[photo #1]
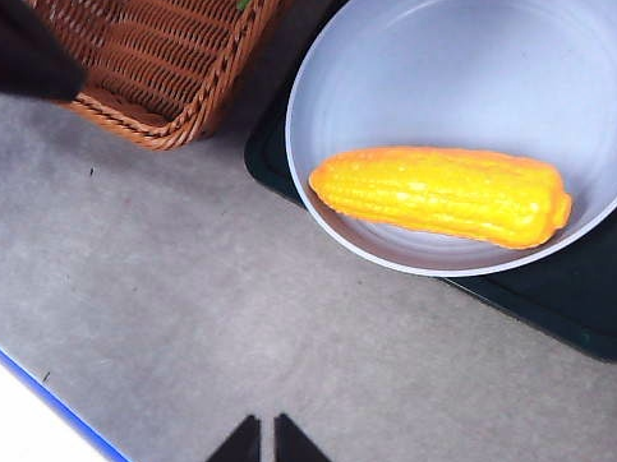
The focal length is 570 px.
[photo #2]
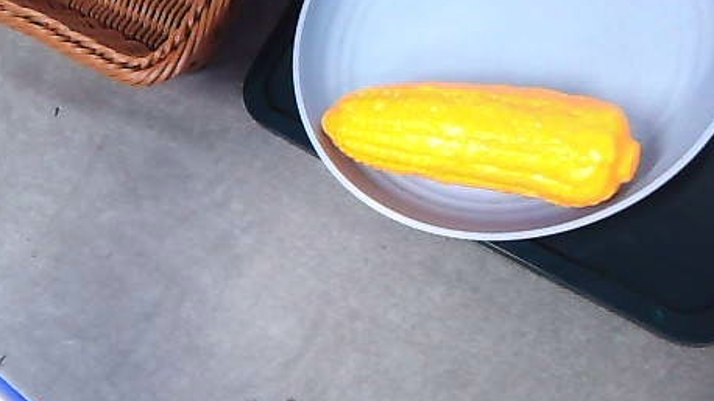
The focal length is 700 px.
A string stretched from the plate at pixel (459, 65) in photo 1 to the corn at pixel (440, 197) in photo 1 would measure 4 in.
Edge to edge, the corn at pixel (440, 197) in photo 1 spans 2 in.
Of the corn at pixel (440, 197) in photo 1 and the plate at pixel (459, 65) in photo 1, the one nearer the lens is the corn.
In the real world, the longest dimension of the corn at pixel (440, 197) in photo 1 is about 5 in.
